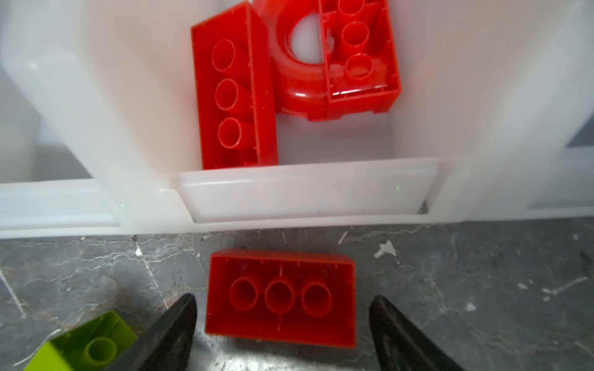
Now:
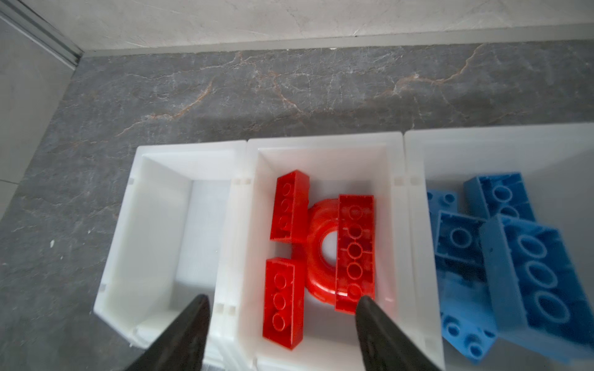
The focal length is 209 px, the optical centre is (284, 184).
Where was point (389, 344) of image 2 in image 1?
on the gripper
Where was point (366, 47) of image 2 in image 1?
out of view
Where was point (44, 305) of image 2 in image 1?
out of view
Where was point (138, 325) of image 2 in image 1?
out of view
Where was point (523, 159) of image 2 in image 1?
out of view
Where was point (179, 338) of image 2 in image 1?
on the gripper
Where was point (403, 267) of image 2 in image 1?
out of view
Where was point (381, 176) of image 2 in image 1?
out of view
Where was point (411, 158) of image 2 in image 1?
out of view
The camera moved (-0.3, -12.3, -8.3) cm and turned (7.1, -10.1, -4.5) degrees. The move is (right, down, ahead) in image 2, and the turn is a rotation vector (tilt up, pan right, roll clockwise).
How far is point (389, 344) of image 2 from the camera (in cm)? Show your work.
Match in image 1: it moves with the camera, so can't triangulate
Depth by eye ~ 6.6 cm
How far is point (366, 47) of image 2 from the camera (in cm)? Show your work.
Match in image 1: out of view, so can't triangulate
Depth by eye ~ 26.9 cm
